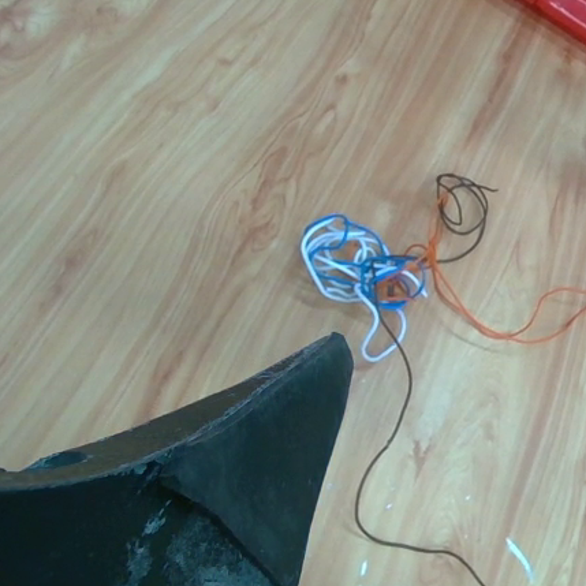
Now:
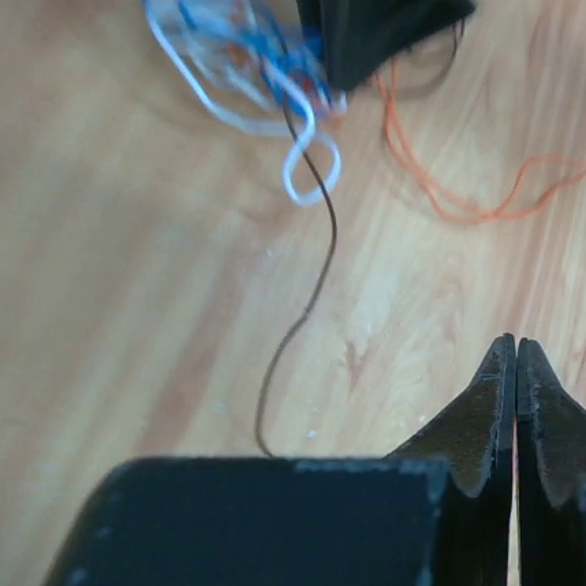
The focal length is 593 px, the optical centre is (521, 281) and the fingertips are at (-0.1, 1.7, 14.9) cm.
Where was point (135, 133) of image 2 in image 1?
[285, 309]
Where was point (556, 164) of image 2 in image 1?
[575, 297]
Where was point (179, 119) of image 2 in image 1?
[309, 298]
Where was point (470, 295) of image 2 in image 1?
[505, 405]
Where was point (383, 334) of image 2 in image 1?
[440, 435]
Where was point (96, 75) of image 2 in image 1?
[265, 275]
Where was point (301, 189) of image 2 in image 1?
[375, 354]
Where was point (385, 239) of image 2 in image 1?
[442, 366]
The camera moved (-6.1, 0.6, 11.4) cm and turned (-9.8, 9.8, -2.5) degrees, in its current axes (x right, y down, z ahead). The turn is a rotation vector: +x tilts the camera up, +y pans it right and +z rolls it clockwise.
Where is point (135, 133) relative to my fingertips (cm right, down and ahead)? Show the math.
Match in image 1: (285, 309)
Lens distortion: small
With the camera's turn undone = (285, 309) rotated by (9.8, -9.8, 2.5) degrees = (156, 191)
Parallax in y = 191 - 133 = 58 px
Pixels from centre = 191 - 281 = -90 px
Depth = (focal length × move down - pixels from centre × move ahead) / parallax = (593 × 0.6 - (-90) × 11.4) / 58 = (355.8 - (-1026)) / 58 = 1381.8 / 58 = 23.8 cm
Right of the camera ≈ -15.7 cm
Down from the camera ≈ -6.0 cm
Offset = (right, down, depth) - fingertips = (-15.7, -6.0, 23.8) - (-0.1, 1.7, 14.9) = (-15.6, -7.7, 8.9) cm
Is that point where the fingertips would close? no
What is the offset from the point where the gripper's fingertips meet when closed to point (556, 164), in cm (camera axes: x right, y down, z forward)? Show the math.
Match in image 1: (575, 297)
Lens distortion: small
With the camera's turn undone = (575, 297) rotated by (9.8, -9.8, 2.5) degrees = (475, 195)
Parallax in x = 475 - 556 = -81 px
Pixels from centre = 475 - 521 = -46 px
Depth = (focal length × move right - pixels from centre × move ahead) / parallax = (593 × (-6.1) - (-46) × 11.4) / (-81) = (-3617.3 - (-524.4)) / (-81) = -3092.9 / (-81) = 38.2 cm
Right of the camera = (x - centre x) × depth / focal length = (556 - 521) × 38.2 / 593 = 2.3 cm
Down from the camera = (y - centre y) × depth / focal length = (164 - 281) × 38.2 / 593 = -7.5 cm
Offset = (right, down, depth) - fingertips = (2.3, -7.5, 38.2) - (-0.1, 1.7, 14.9) = (2.4, -9.2, 23.3) cm
Is that point where the fingertips would close? no
